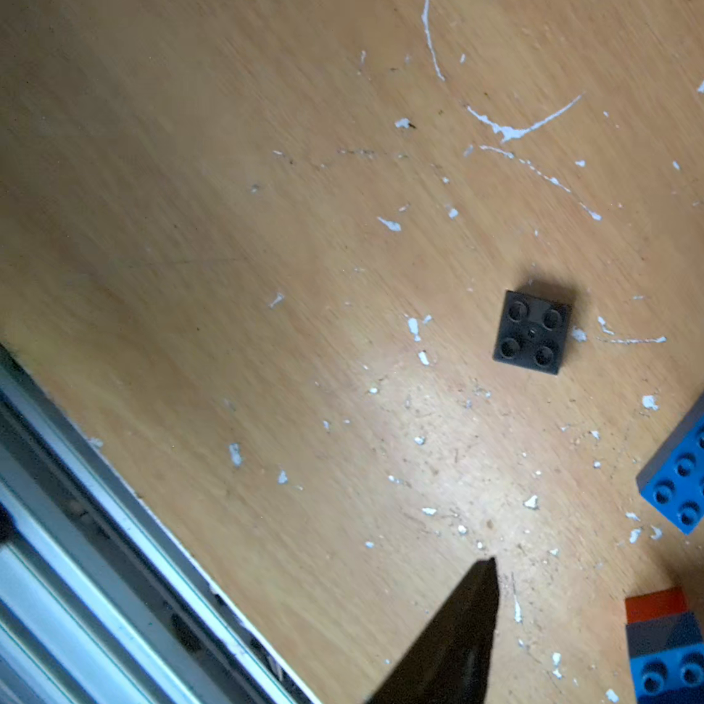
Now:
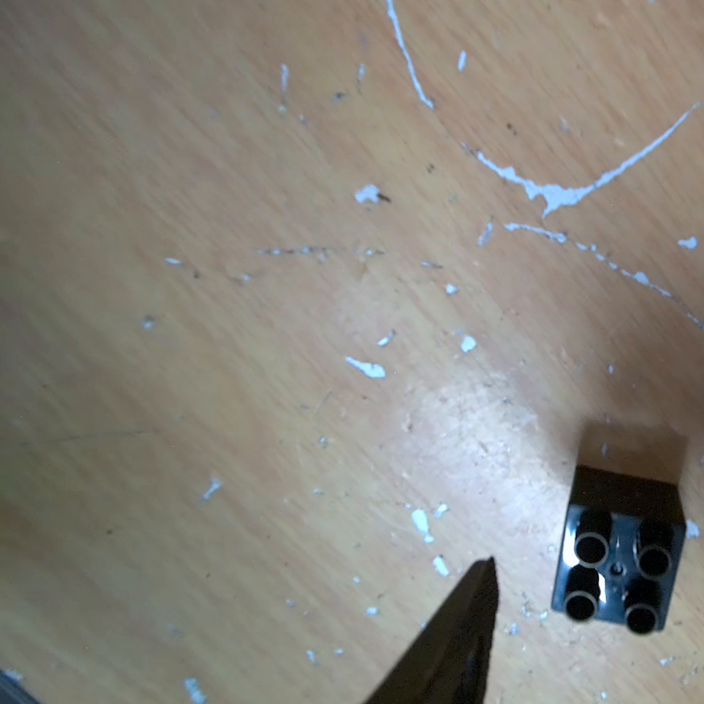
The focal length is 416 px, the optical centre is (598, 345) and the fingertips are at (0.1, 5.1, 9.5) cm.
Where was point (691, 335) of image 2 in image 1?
[582, 215]
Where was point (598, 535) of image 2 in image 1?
[520, 302]
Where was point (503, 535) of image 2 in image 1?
[465, 337]
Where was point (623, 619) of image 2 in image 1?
[534, 357]
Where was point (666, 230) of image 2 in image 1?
[568, 155]
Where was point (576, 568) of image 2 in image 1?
[507, 322]
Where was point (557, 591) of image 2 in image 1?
[495, 344]
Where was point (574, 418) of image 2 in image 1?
[513, 261]
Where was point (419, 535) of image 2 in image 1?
[412, 336]
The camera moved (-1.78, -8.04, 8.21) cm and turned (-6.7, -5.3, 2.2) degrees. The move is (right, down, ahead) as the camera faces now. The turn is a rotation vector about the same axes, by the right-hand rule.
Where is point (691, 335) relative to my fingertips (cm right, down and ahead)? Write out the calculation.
Match in image 1: (582, 215)
Lens distortion: small, but non-square pixels can throw off triangulation
Depth by eye ~ 11.3 cm
Right of the camera = (x - centre x) * depth / focal length = (691 - 598) * 11.3 / 416 = 2.5 cm
Down from the camera = (y - centre y) * depth / focal length = (335 - 345) * 11.3 / 416 = -0.3 cm
From the fingertips = (right, down, depth) - fingertips = (2.5, -0.3, 11.3) - (0.1, 5.1, 9.5) = (2.4, -5.4, 1.8) cm
Between the fingers? no
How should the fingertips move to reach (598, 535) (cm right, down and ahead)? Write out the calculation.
Match in image 1: (520, 302)
Lens distortion: small
Corrected for the turn = (520, 302) rotated by (6.7, 5.3, -2.2) degrees = (556, 255)
Parallax in y = 255 - 535 = -280 px
Pixels from centre = 255 - 345 = -90 px
Depth = (focal length * move down - pixels from centre * move ahead) / parallax = (416 * (-8.04) - (-90) * 8.21) / (-280) = (-3344.64 - (-738.9)) / (-280) = -2605.74 / (-280) = 9.3 cm
Right of the camera ~ 0.0 cm
Down from the camera ~ 4.0 cm
From the fingertips = (right, down, depth) - fingertips = (0.0, 4.0, 9.3) - (0.1, 5.1, 9.5) = (-0.1, -1.1, -0.2) cm
Between the fingers? maybe
